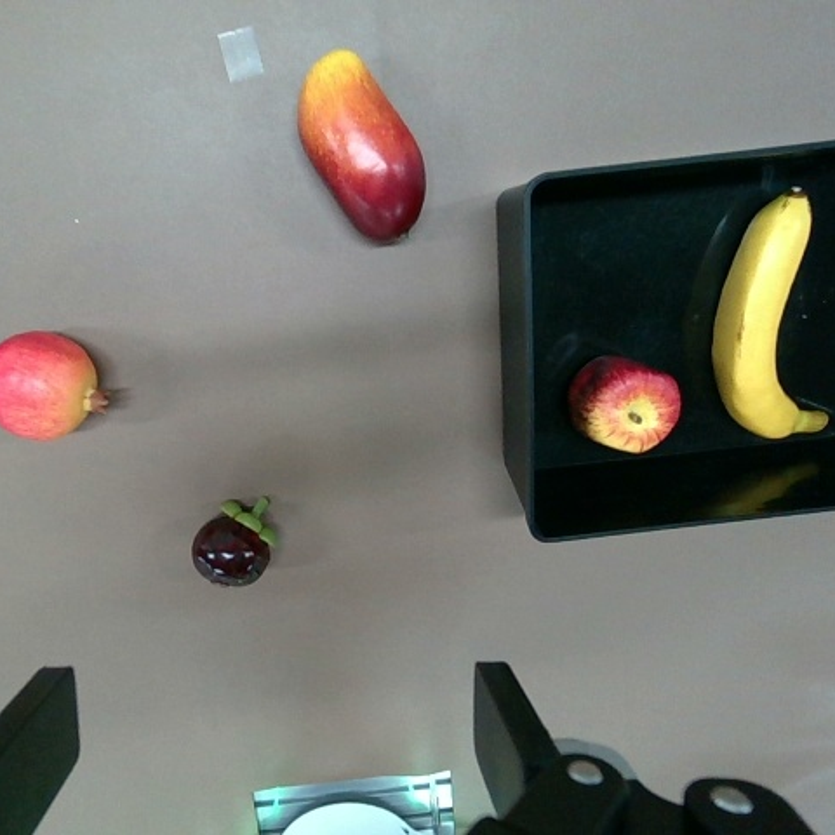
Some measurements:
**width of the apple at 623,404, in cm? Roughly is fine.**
~7 cm.

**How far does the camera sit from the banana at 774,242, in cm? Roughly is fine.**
~46 cm.

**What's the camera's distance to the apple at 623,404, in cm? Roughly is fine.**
~46 cm.

